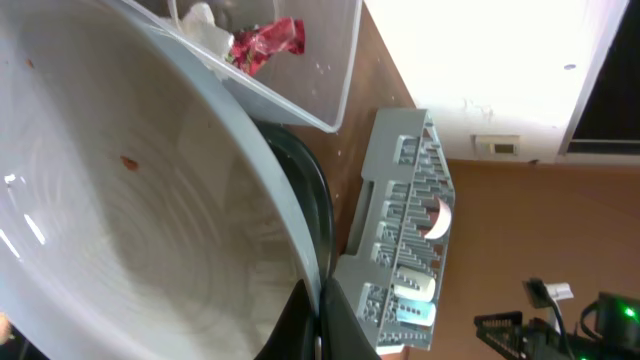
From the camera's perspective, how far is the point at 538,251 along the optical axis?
983 millimetres

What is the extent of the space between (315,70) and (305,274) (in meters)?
0.307

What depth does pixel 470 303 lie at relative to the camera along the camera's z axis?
103.6 centimetres

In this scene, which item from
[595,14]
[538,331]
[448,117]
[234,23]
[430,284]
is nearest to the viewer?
[234,23]

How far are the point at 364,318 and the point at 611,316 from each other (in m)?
0.349

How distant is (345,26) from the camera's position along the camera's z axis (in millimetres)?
345

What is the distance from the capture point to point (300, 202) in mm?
458

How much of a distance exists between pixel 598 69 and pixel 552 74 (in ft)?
0.243

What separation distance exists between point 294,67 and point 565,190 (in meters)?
1.016

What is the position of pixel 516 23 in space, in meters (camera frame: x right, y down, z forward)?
(0.346, -0.278, 0.569)

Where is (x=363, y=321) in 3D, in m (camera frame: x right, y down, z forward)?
(0.070, 0.232, 0.533)

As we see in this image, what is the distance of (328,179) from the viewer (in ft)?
1.725

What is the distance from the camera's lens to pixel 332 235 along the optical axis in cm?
51.7

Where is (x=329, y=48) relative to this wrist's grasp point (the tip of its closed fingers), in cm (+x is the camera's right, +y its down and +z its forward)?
(1.0, -17.6, 25.5)

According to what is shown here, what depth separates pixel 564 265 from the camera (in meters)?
0.939

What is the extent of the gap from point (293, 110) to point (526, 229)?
102.0 cm

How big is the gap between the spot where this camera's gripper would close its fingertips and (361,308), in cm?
48.2

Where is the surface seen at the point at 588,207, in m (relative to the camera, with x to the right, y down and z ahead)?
(0.792, 0.080, 0.951)

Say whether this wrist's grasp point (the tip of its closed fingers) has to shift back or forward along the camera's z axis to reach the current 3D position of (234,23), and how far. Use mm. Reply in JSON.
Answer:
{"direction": "forward", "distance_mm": 233}

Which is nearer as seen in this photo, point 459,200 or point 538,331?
point 538,331

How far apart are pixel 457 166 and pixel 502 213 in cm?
22.3

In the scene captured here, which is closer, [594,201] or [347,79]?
[347,79]

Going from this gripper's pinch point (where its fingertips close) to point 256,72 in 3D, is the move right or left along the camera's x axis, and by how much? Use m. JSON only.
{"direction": "left", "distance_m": 0.070}

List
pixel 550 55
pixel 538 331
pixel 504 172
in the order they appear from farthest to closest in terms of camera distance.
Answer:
pixel 504 172
pixel 550 55
pixel 538 331

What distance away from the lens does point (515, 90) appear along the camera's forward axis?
75.1 centimetres

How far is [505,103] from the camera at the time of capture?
807 mm

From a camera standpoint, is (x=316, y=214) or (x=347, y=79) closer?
(x=347, y=79)
